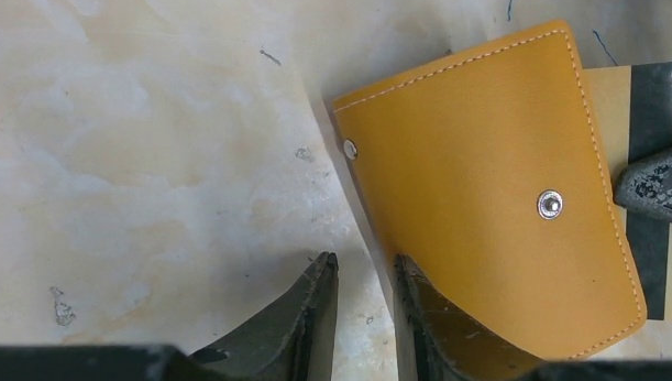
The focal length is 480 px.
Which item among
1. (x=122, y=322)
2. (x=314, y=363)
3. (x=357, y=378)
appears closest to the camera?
(x=314, y=363)

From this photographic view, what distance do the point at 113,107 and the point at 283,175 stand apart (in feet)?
0.166

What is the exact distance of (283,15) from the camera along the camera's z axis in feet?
0.498

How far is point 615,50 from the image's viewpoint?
8.16 inches

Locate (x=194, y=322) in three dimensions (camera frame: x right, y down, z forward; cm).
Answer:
(-4.1, 3.8, 13.9)

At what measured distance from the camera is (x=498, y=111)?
139 millimetres

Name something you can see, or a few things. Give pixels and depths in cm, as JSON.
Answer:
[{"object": "golden-tan credit card", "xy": [649, 106], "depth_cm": 14.6}, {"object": "card holder", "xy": [488, 199], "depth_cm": 14.1}]

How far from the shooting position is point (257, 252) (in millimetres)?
146

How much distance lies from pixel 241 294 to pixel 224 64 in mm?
69

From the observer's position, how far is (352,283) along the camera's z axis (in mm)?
157

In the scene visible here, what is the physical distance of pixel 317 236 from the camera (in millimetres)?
153

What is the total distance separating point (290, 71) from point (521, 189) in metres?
0.081

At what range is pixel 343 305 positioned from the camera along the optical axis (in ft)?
0.511

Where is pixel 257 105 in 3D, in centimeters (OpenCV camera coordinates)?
(-2.4, -2.6, 14.8)

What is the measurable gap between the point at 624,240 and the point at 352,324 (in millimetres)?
93

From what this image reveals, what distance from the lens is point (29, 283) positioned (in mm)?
125

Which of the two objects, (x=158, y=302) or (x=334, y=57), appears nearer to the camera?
(x=158, y=302)

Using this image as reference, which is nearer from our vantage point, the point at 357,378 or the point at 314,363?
the point at 314,363
